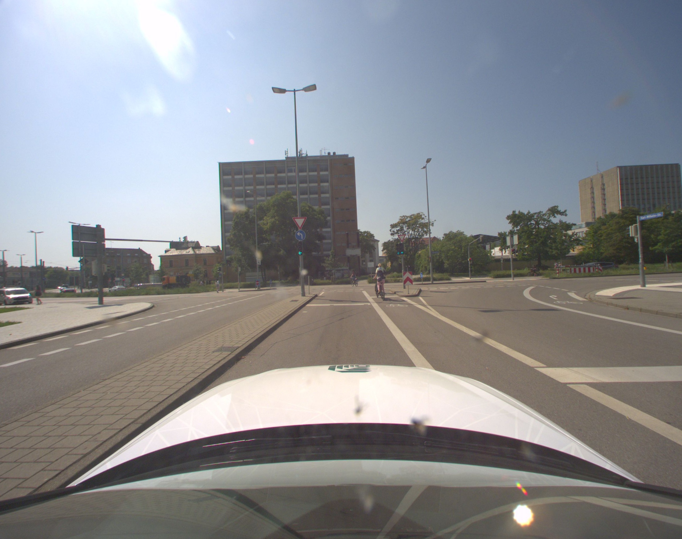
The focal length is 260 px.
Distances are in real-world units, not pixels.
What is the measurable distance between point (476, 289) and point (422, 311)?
888 cm

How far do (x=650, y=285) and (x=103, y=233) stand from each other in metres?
35.9

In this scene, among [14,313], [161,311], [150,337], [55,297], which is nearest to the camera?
[150,337]

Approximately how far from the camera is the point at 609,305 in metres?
9.22

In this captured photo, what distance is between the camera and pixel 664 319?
6821 mm

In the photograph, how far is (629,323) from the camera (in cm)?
650

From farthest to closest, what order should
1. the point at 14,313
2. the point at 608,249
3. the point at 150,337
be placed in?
the point at 608,249 > the point at 14,313 > the point at 150,337

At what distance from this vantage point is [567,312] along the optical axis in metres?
8.28

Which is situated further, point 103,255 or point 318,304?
point 103,255

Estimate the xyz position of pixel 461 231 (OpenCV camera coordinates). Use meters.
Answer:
(20.39, -6.34, 45.16)

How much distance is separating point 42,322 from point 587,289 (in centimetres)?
2560

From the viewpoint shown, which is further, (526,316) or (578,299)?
(578,299)

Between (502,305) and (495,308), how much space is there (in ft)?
2.58

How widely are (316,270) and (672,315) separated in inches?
2199

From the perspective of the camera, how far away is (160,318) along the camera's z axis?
10.0 metres

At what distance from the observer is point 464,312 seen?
8.70 metres

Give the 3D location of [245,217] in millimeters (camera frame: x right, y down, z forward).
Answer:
(-20248, -10099, 51483)

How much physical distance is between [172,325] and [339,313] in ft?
17.8

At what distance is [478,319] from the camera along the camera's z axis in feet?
25.0

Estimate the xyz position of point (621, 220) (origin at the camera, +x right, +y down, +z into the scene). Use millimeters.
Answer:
(51849, -8737, 48079)

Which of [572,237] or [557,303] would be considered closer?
[557,303]

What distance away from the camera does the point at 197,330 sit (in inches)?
279

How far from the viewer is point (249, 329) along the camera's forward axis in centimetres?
631
